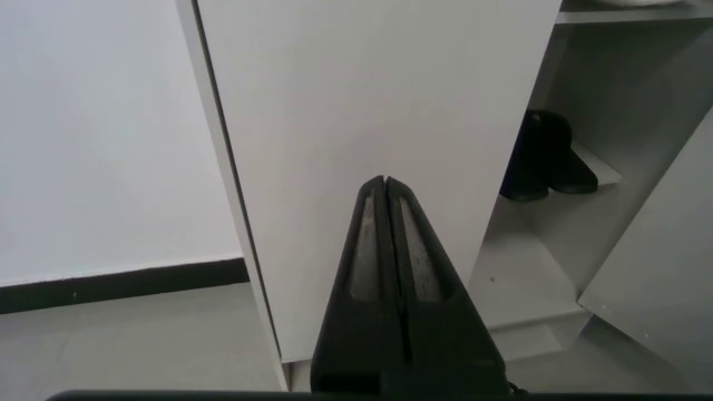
**What's the spatial distance between point (x=315, y=205) and the black slippers at pixel (x=546, y=155) (inches)? Reply in plain English.**
roughly 13.9 inches

**the depth at point (x=504, y=333) (inches)? Reply in plain English.**
Close to 26.4 inches.

**Point (x=616, y=48) and point (x=157, y=175): distance (inches)? Reply in plain English.**
It comes to 27.2 inches.

**I'd like the distance from the camera to the black slippers at pixel (x=546, y=155). (Unit: inches) Reply in plain English.**
It's roughly 19.3 inches from the lens.

**Range to point (x=111, y=261) (inches)? Reply in plain English.**
Looks like 26.3 inches.

**Say the depth of point (x=464, y=240). (Unit: inches) Reply in plain English.**
It's roughly 14.7 inches from the lens.

**Estimate how far from the lens point (x=315, y=205) is. (Unit: inches) Reply in plain English.**
That's 12.1 inches.

**Depth of point (x=231, y=159) from the viewer (inches)? Reply in plain English.**
Around 10.3 inches.

